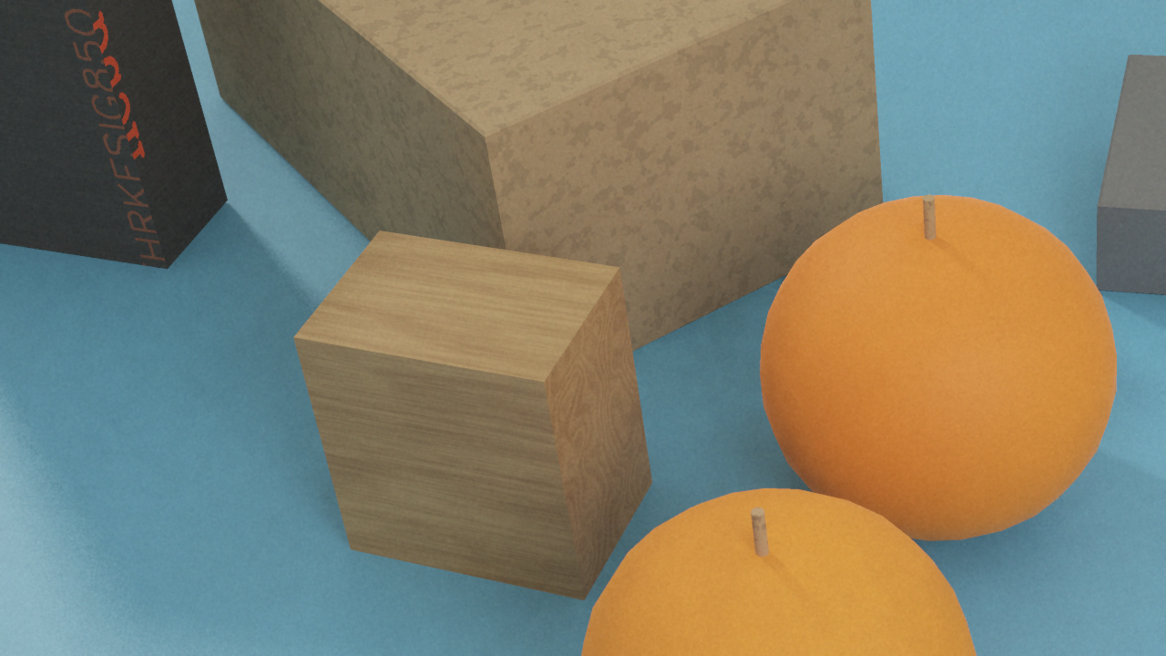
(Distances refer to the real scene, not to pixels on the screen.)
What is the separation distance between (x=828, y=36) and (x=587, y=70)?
0.068 metres

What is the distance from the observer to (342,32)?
0.577 meters

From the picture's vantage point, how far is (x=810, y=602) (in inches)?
15.83

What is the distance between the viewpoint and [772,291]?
1.944ft

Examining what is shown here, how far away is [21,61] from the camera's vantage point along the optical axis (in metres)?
0.608

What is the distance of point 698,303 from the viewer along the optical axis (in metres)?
0.583

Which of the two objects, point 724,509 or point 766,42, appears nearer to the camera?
point 724,509

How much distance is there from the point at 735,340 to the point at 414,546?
10.8cm

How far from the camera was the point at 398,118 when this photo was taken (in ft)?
1.862

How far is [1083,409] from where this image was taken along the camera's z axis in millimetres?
473

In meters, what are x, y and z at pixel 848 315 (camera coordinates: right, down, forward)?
(0.057, -0.003, 0.472)

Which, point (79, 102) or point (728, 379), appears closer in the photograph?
point (728, 379)

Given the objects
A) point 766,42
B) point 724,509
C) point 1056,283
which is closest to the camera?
point 724,509

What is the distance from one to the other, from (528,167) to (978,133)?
16.8 centimetres

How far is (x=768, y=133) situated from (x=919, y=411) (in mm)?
126

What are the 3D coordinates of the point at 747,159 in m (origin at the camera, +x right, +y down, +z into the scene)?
(0.042, -0.043, 0.568)

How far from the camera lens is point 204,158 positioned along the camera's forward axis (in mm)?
647
